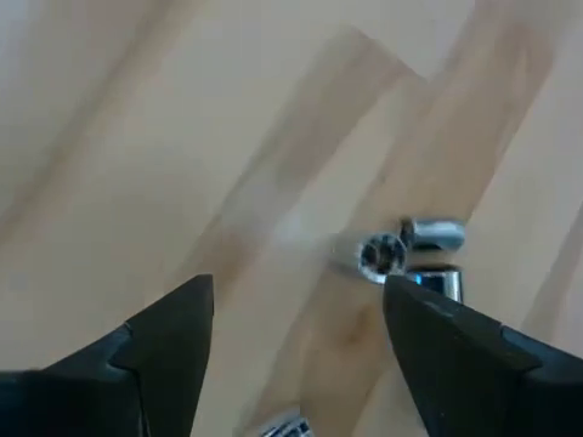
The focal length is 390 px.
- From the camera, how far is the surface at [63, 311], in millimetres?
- 124 millimetres
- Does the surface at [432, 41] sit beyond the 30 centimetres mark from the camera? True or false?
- False
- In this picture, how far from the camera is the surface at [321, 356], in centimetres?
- 14.6 centimetres
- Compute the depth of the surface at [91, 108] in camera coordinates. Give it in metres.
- 0.128 metres
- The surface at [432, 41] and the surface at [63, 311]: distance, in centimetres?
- 17.0 centimetres
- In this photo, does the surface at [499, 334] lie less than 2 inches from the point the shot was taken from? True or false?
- False
